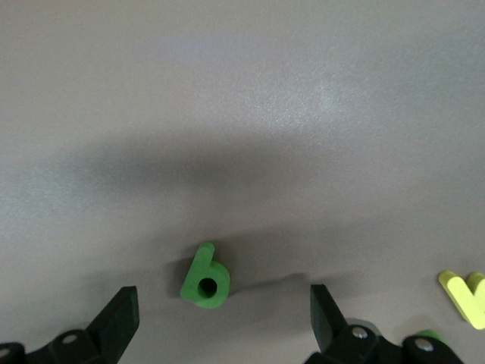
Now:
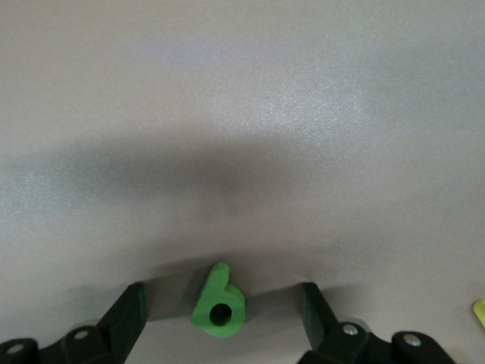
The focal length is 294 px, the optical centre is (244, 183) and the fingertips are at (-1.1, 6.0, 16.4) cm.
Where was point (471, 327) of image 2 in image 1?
[437, 296]
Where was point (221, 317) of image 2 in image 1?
[208, 290]
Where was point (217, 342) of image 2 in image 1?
[206, 313]
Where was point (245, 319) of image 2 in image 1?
[230, 292]
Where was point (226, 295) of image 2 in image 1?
[211, 270]
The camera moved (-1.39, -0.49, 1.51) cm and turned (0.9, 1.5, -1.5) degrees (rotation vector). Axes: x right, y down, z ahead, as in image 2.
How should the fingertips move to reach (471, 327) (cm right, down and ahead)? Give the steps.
Same point in image 1: (437, 296)
Lens distortion: small
Corrected for the turn = (437, 296) rotated by (-0.9, -1.5, 1.5) degrees = (424, 304)
Shift in x = 424 − 471 = -47 px
Pixels from centre = 424 − 244 = 180 px
Depth = (focal length × move right − pixels from centre × move ahead) / shift = (294 × (-1.39) − 180 × 1.51) / (-47) = (-408.66 − 271.8) / (-47) = -680.46 / (-47) = 14.5 cm
Right of the camera = (x − centre x) × depth / focal length = (471 − 244) × 14.5 / 294 = 11.2 cm
Down from the camera = (y − centre y) × depth / focal length = (327 − 183) × 14.5 / 294 = 7.1 cm
Offset = (right, down, depth) − fingertips = (11.2, 7.1, 14.5) − (-1.1, 6.0, 16.4) = (12.3, 1.1, -1.9) cm
Would closing now pinch that exact spot? no
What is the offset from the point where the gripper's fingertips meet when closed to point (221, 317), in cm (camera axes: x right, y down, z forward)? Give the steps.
Same point in image 1: (208, 290)
Lens distortion: small
Corrected for the turn = (208, 290) rotated by (-0.9, -1.5, 1.5) degrees = (197, 295)
Shift in x = 197 − 221 = -24 px
Pixels from centre = 197 − 244 = -47 px
Depth = (focal length × move right − pixels from centre × move ahead) / shift = (294 × (-1.39) − (-47) × 1.51) / (-24) = (-408.66 − (-70.97)) / (-24) = -337.69 / (-24) = 14.1 cm
Right of the camera = (x − centre x) × depth / focal length = (221 − 244) × 14.1 / 294 = -1.1 cm
Down from the camera = (y − centre y) × depth / focal length = (317 − 183) × 14.1 / 294 = 6.4 cm
Offset = (right, down, depth) − fingertips = (-1.1, 6.4, 14.1) − (-1.1, 6.0, 16.4) = (0.0, 0.4, -2.3) cm
Would closing now pinch that exact spot? yes
